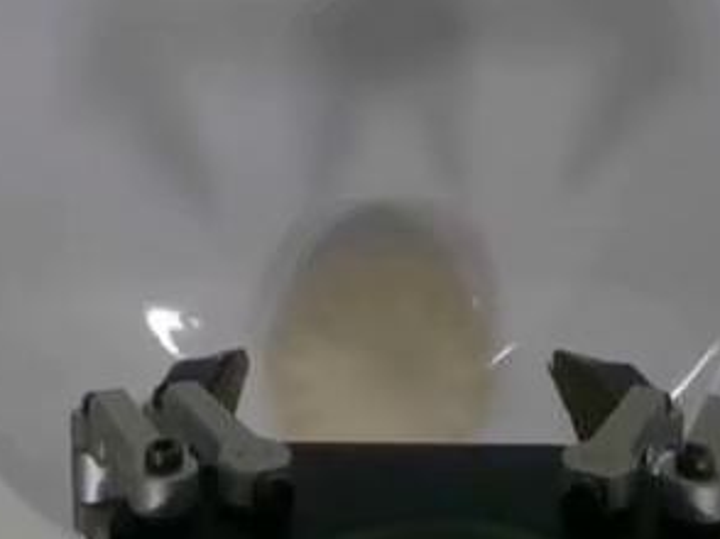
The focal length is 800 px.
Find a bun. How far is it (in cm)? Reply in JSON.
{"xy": [378, 336], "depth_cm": 29.2}
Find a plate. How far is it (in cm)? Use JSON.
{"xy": [64, 165], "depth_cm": 28.1}
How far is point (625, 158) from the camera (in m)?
0.299
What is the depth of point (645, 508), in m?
0.148
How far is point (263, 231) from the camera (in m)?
0.289
